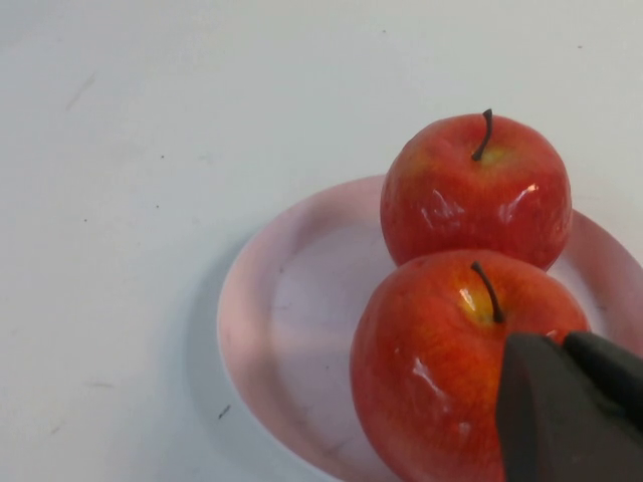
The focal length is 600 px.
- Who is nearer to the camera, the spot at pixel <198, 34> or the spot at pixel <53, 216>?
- The spot at pixel <53, 216> is closer.
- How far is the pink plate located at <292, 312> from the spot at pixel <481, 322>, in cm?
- It's about 12.0 cm.
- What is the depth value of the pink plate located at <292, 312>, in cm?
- Close to 28.5 cm.
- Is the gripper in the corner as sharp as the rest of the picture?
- No, it looks blurry.
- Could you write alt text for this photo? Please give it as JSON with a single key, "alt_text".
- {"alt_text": "Two shiny red apples with dark stems on a pink plate, on a white surface, with a dark gripper at the lower right."}
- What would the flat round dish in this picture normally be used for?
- It is normally used for holding or serving food.
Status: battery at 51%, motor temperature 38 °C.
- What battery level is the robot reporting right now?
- The robot reports a battery level of 51%.
